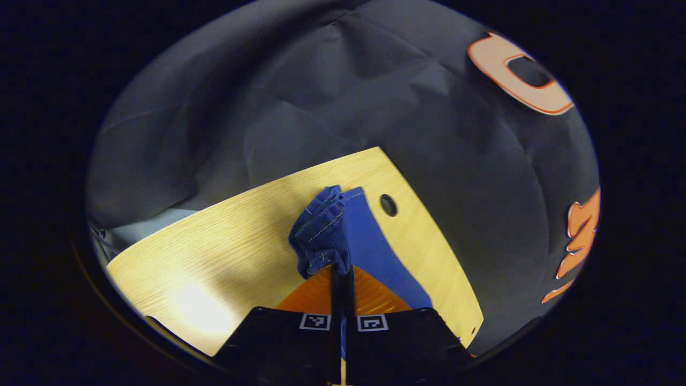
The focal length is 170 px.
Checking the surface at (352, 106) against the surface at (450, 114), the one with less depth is the surface at (450, 114).
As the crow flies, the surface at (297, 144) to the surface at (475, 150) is 0.48 metres.
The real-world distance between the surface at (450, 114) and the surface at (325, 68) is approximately 0.34 metres.
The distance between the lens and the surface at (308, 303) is 0.07 metres.
